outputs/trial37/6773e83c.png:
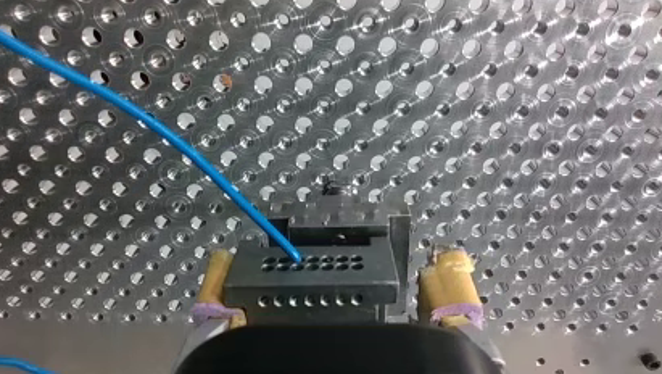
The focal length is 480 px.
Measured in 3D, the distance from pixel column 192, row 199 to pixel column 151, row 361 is 130 mm.
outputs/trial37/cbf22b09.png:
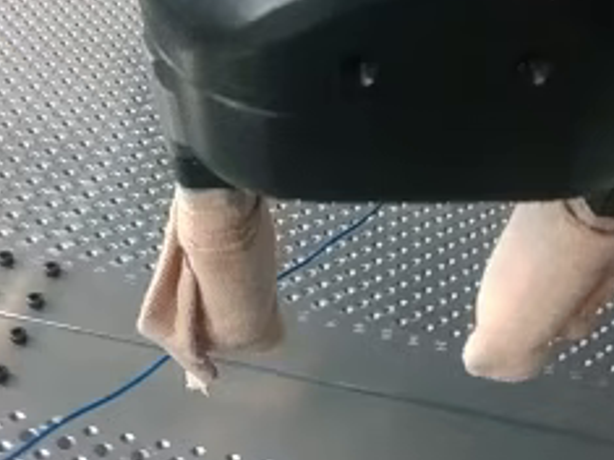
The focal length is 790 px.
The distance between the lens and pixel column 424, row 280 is 617 mm.
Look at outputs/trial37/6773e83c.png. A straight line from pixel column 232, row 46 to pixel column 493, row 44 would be 128 mm long.
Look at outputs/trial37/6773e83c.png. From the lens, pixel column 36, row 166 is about 265 mm away.
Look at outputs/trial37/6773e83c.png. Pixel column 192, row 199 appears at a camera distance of 276 mm.
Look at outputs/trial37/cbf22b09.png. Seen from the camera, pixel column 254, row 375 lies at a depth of 508 mm.
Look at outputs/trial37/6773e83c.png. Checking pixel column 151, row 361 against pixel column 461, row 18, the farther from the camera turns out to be pixel column 151, row 361.
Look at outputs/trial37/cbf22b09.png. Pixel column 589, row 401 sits 553 mm from the camera.
